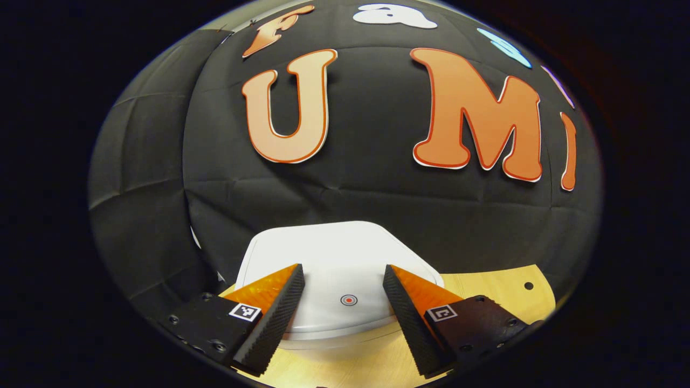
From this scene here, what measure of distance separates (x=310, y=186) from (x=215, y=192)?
14.96 inches

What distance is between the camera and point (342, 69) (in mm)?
272

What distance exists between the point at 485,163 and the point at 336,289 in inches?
14.47

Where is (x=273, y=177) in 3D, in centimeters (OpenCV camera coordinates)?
(-20.3, -6.1, 45.5)

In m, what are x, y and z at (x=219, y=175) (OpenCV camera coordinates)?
(-0.430, -0.079, 0.467)

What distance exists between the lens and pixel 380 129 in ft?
1.014

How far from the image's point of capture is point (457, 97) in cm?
22.2

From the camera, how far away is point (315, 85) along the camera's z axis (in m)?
0.291

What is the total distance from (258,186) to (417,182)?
1.440 ft

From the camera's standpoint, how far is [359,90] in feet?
0.936

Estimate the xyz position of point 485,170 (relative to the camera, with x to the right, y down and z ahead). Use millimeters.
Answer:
(296, -62, 266)

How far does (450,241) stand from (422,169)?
23.4 cm

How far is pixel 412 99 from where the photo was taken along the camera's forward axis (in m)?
0.262

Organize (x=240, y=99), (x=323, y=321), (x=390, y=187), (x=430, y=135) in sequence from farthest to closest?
(x=240, y=99)
(x=390, y=187)
(x=430, y=135)
(x=323, y=321)

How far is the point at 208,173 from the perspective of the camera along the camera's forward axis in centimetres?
46.0

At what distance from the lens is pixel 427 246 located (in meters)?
0.396

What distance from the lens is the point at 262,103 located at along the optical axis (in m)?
0.366

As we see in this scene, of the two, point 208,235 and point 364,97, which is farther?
point 208,235

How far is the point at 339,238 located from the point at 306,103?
0.320 meters

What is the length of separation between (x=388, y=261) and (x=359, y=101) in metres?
0.325

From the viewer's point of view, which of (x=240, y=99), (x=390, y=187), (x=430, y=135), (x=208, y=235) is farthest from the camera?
(x=208, y=235)

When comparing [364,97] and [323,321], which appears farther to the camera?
[364,97]

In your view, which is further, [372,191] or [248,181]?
[248,181]
